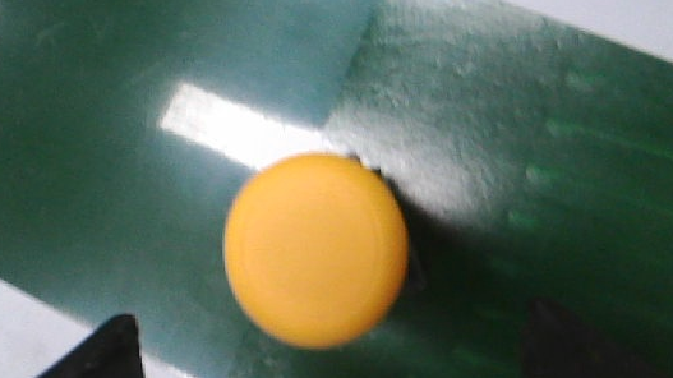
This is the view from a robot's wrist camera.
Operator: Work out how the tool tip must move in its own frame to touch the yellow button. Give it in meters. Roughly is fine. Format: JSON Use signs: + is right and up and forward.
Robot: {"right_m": 0.00, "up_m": 0.02, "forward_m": 0.02}
